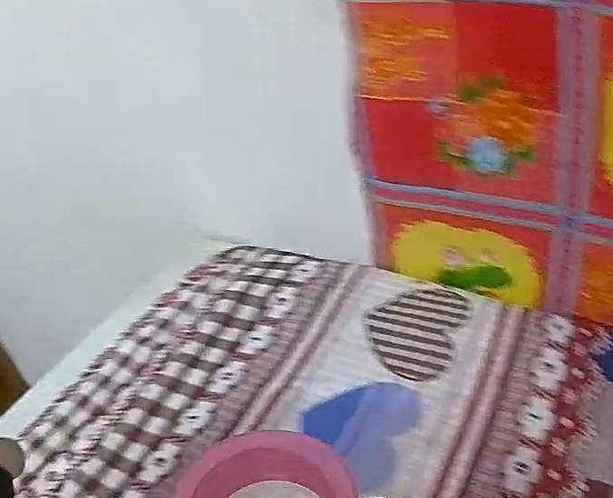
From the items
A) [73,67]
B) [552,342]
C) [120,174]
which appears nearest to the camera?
[552,342]

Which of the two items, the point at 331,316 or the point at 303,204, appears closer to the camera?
the point at 331,316

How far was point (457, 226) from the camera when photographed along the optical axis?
1.272 ft

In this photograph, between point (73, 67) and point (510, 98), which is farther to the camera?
point (73, 67)

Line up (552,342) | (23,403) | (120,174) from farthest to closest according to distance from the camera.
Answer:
(120,174) → (23,403) → (552,342)

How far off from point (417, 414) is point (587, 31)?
246mm

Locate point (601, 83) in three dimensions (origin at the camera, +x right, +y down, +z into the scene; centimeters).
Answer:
(16.4, -10.1, 27.5)

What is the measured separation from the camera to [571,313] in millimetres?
374

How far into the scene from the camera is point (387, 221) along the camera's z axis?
0.418 meters

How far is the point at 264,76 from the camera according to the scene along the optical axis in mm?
409

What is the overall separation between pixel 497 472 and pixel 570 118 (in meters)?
0.207

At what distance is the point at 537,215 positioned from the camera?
349 millimetres

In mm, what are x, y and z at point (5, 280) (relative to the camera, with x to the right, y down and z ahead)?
(-565, 38, 953)

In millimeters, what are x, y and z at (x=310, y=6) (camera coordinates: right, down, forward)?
(5, -165, 354)

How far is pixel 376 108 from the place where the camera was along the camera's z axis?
36.3 centimetres

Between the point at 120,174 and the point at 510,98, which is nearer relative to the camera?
the point at 510,98

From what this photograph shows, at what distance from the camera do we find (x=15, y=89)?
583 mm

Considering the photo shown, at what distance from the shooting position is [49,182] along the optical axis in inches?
26.12

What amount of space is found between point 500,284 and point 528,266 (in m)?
0.030

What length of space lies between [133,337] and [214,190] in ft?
0.521

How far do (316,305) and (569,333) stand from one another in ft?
0.611

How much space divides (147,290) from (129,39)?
8.99 inches

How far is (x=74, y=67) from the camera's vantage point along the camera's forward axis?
0.512 metres
